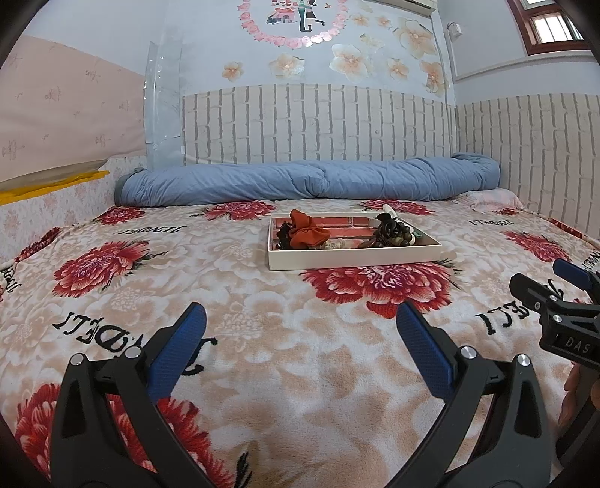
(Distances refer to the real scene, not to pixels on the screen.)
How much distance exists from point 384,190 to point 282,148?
2.157ft

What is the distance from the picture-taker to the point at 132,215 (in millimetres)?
805

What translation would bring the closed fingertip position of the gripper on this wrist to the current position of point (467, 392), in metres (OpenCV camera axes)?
(0.050, 0.011, -0.087)

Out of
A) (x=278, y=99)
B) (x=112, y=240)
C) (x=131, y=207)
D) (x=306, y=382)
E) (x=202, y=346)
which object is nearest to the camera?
(x=306, y=382)

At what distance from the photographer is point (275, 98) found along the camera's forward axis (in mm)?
1162

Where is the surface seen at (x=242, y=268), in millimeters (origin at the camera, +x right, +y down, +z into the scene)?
(-95, 48, 372)

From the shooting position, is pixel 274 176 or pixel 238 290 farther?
pixel 274 176

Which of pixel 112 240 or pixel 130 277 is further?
pixel 112 240

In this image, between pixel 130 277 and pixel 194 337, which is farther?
pixel 130 277

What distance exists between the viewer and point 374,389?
0.162 m

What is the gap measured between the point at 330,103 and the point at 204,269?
123.0 cm

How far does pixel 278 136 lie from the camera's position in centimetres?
124.4

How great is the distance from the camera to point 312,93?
116.3 cm

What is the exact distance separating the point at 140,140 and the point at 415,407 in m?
1.546

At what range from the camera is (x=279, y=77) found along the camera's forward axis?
1.116 meters

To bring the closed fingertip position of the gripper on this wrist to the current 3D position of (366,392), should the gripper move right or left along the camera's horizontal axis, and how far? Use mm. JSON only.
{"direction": "right", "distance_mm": 57}

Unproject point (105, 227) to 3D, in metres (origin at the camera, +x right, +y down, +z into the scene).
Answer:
(-0.708, -0.042, 0.625)

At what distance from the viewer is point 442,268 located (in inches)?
14.57

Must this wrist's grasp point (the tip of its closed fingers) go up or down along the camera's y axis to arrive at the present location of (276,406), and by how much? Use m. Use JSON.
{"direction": "down", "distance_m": 0.099}

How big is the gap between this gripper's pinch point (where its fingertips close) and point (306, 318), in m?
0.146

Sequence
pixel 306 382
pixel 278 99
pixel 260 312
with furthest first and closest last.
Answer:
pixel 278 99 → pixel 260 312 → pixel 306 382

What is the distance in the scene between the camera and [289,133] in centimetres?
124.1

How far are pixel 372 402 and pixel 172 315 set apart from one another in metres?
0.245

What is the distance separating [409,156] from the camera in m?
1.317

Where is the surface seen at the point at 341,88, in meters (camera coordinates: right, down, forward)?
(0.247, -0.900, 1.156)

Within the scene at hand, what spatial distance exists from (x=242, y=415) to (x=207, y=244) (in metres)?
0.394

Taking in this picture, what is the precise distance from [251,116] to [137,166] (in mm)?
723
